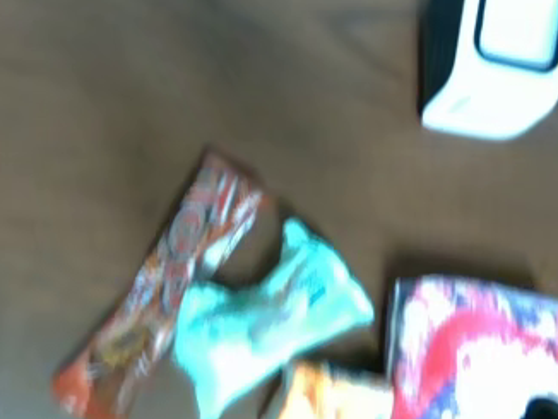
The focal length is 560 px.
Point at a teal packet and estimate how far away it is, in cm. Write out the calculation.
Location: (245, 329)
Endpoints: (182, 367), (343, 262)
Size in the image = √((343 - 182)² + (367 - 262)²) = 192 px
Physical size ≈ 11.6 cm
Depth = focal length · physical size / size in the image = 560 · 11.6 / 192 = 33.8 cm
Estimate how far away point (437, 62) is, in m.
0.399
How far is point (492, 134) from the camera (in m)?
0.427
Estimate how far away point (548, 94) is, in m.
0.380
